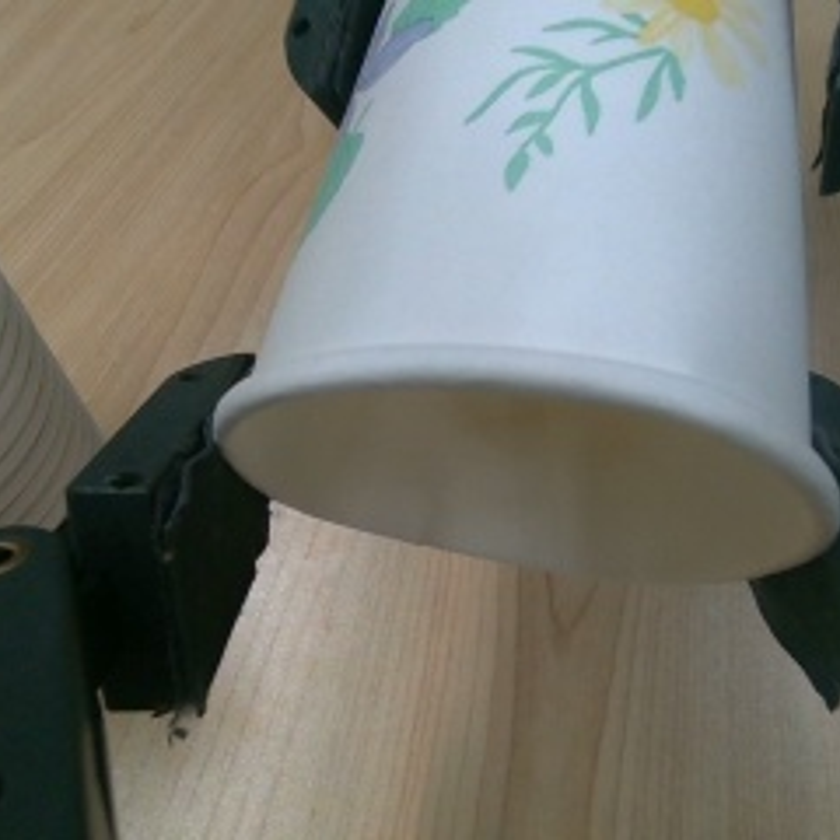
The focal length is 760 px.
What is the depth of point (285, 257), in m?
0.26
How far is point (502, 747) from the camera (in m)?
0.17
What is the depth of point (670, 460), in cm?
7.2
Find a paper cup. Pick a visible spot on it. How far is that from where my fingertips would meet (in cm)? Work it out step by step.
Where the fingertips would meet: pixel (512, 433), depth ≈ 11.2 cm
Paper cup: pixel (551, 183), depth ≈ 6.6 cm
Ahead = object depth − fingertip depth = 6.6 − 11.2 = -4.6 cm
Right of the fingertips ≈ -0.1 cm
Down from the fingertips ≈ -2.3 cm
Total distance = √(ahead² + right² + down²) = √((-4.6)² + (-0.1)² + (-2.3)²) = 5.1 cm
